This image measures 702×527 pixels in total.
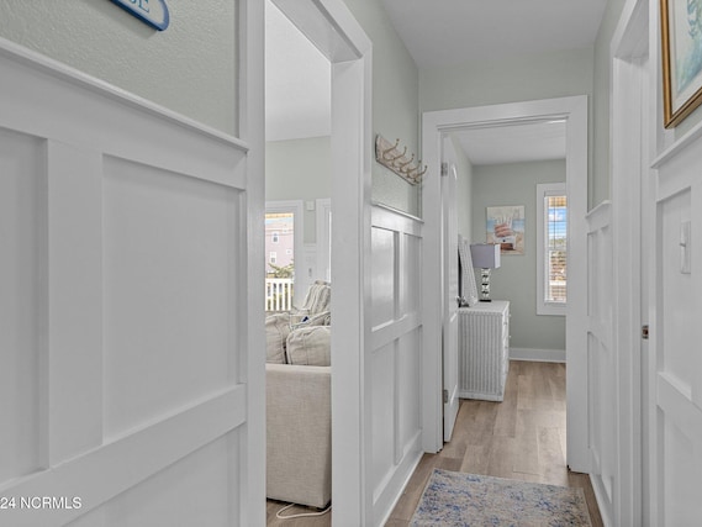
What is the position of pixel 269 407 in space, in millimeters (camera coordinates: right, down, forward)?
(-401, 713, 2398)

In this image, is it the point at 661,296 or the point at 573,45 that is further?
the point at 573,45

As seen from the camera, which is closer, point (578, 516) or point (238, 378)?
point (238, 378)

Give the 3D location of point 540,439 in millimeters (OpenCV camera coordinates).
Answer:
(1281, 1189, 3215)

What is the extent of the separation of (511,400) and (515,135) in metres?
2.53

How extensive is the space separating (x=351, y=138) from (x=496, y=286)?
4627 mm

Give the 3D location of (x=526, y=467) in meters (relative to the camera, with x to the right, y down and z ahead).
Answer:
(1.03, 1.19, 2.79)

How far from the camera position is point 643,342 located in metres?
1.79

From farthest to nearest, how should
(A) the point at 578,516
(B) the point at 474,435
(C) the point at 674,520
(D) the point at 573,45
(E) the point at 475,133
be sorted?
(E) the point at 475,133, (B) the point at 474,435, (D) the point at 573,45, (A) the point at 578,516, (C) the point at 674,520

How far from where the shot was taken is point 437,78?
303cm

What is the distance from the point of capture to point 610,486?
2.12m

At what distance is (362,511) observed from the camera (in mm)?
1976

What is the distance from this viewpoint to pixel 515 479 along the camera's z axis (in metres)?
2.63

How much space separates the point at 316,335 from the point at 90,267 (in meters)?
1.80

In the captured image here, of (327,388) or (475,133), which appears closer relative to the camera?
(327,388)

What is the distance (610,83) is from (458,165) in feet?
9.07

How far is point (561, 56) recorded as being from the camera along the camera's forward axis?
2.77 m

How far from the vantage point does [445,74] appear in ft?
9.87

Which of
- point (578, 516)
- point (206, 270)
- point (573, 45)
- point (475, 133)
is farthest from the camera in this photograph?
point (475, 133)

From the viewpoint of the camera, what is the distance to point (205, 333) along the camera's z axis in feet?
3.30

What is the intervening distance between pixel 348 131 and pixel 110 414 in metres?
1.48

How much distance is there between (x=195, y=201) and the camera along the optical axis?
38.2 inches

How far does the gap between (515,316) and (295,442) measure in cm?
433
